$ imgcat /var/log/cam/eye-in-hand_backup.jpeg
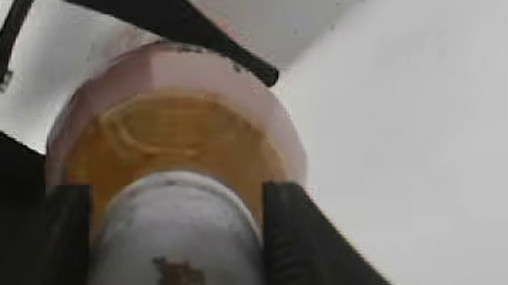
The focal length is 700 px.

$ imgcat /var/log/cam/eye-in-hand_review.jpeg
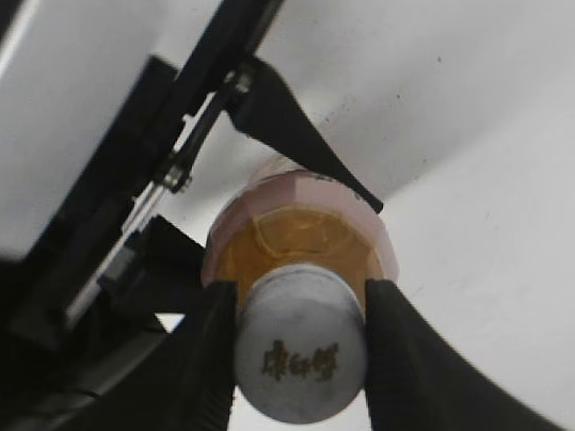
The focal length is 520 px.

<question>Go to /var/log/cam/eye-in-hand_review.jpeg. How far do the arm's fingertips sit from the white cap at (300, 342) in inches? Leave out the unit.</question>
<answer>0.6</answer>
